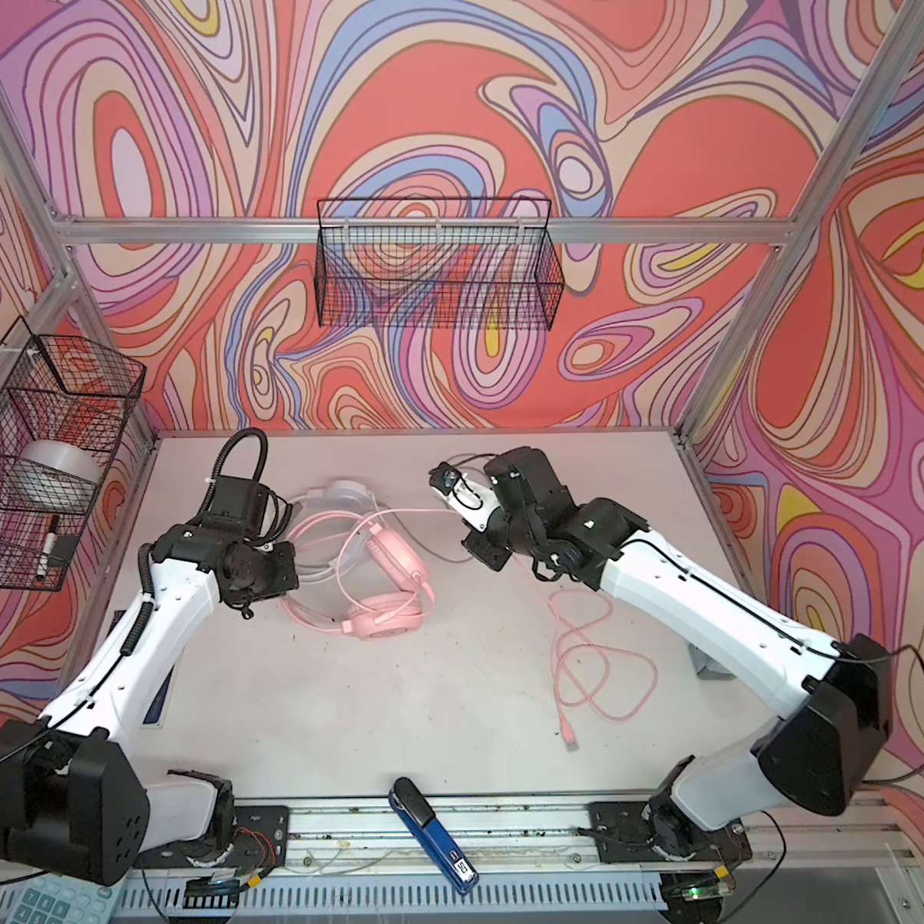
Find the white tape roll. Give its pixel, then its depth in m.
(45, 473), 0.711 m
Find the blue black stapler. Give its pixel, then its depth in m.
(451, 858), 0.693 m
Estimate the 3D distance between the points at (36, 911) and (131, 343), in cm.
89.5
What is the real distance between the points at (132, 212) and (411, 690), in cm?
88.9
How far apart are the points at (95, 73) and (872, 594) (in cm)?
129.9
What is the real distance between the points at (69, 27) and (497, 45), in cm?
56.6
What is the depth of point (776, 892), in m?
0.69
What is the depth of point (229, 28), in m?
0.75
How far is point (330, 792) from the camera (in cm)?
78.6
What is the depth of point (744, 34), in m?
0.77
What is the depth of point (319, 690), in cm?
88.2
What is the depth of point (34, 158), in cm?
84.4
